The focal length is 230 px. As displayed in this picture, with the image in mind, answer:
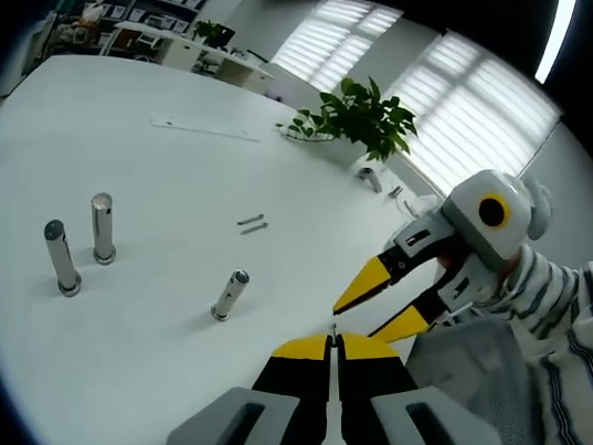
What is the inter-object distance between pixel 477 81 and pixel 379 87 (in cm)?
120.2

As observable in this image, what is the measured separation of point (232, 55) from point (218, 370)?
375.4 cm

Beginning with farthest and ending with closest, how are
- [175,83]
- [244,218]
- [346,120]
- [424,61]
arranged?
[424,61] > [346,120] > [175,83] > [244,218]

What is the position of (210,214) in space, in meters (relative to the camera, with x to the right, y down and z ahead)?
(-0.115, -0.011, 0.297)

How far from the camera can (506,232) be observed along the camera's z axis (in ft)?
0.386

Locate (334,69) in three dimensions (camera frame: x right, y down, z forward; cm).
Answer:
(44.8, -218.1, 275.9)

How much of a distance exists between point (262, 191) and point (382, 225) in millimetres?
403

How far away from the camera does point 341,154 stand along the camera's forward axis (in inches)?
33.56

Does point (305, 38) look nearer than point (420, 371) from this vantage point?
No

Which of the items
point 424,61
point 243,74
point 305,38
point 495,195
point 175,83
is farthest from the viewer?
point 305,38

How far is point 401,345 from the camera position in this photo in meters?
0.300

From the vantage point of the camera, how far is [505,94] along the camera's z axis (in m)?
1.442

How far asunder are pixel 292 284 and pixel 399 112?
77.9 cm

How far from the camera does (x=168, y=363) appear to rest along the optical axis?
140 mm

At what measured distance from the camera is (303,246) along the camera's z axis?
361 millimetres

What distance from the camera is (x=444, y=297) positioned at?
138mm

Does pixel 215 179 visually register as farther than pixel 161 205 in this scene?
Yes

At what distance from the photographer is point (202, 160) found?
1.235 feet

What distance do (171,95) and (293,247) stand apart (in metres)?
0.548

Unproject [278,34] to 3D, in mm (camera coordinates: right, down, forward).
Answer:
(-492, -3547, 3366)

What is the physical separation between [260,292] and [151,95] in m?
0.559

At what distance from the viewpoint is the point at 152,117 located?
0.380 m

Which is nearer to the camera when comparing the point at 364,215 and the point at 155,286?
the point at 155,286
